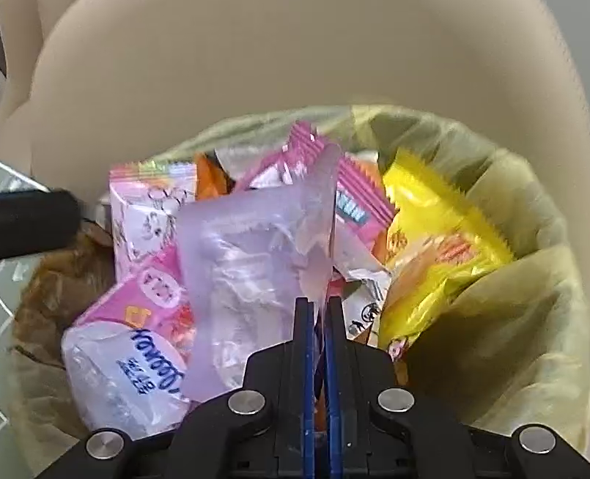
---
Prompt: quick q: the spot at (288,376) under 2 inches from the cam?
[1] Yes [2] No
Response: 2

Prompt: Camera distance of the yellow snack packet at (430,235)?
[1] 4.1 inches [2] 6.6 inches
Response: 2

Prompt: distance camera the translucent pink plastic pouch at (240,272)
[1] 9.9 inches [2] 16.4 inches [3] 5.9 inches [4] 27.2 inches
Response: 3

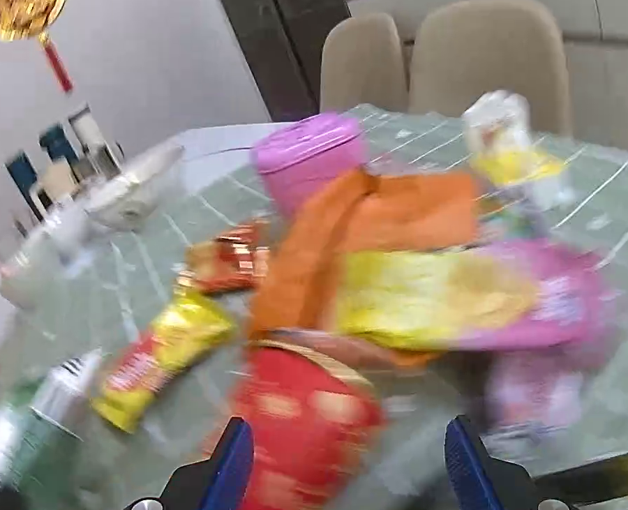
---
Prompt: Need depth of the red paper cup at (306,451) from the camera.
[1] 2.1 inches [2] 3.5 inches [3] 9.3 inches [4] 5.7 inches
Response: 4

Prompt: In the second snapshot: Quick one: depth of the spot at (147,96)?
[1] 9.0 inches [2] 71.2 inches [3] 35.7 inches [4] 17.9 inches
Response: 2

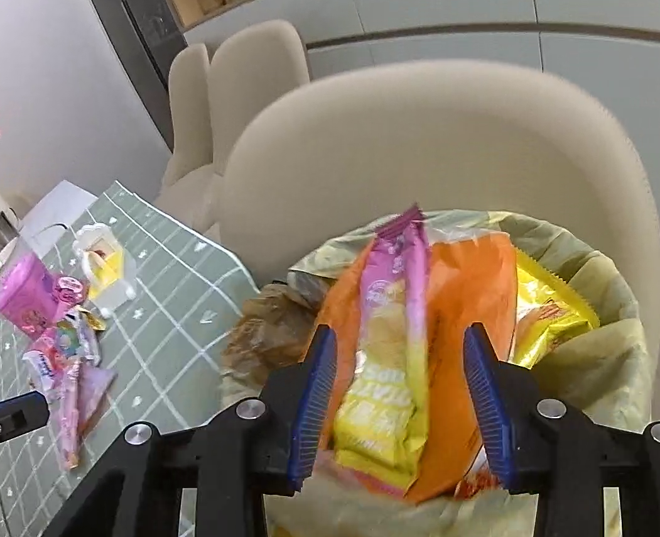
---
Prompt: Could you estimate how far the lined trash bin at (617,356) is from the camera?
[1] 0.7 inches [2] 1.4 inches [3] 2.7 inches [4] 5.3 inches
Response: 4

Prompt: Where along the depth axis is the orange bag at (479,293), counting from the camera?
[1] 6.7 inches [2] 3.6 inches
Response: 1

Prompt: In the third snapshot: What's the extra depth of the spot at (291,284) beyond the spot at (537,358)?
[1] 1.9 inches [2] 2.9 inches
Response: 2

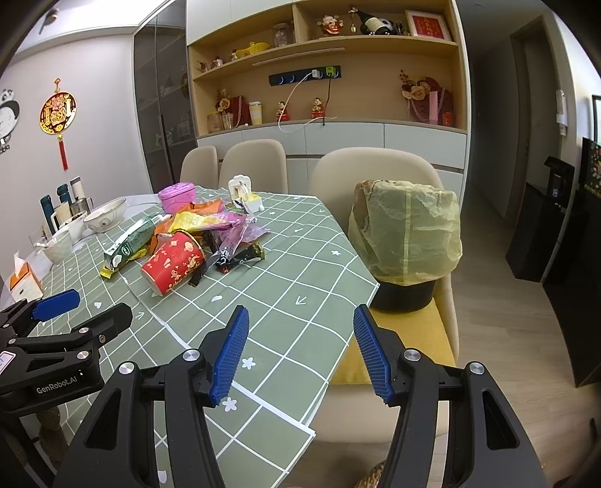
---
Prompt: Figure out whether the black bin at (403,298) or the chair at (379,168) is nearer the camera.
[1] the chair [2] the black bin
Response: 2

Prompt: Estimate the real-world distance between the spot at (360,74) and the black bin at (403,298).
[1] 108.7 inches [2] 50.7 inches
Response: 2

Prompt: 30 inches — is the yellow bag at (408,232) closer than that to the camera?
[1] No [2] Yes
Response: 2

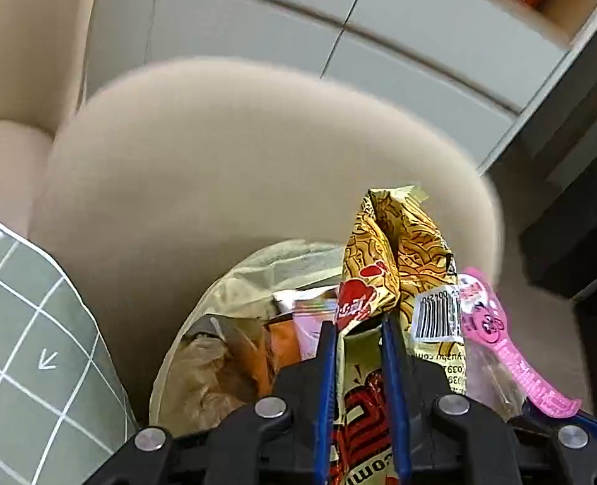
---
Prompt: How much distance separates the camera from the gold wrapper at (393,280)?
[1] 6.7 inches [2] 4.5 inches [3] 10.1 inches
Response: 2

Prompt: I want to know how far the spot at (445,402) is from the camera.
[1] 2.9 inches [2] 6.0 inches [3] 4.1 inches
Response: 1

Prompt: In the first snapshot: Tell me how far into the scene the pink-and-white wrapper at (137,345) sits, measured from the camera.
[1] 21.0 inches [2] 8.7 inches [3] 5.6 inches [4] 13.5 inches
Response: 3

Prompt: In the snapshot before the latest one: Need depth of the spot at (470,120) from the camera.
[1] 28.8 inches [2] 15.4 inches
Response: 1

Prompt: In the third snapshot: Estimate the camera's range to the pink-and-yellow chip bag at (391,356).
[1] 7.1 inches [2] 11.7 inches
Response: 1

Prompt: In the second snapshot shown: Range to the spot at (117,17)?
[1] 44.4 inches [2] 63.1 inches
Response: 2

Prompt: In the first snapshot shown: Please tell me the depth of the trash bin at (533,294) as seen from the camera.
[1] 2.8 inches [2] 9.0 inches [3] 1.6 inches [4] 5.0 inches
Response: 4

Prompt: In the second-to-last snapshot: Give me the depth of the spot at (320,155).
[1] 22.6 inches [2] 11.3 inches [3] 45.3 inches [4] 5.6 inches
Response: 3

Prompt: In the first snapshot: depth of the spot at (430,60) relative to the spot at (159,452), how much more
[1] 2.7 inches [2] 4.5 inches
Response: 2

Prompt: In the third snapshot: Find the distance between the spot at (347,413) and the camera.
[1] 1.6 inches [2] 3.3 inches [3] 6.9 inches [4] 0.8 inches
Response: 3

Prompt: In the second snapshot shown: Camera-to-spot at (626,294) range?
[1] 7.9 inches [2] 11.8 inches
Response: 1

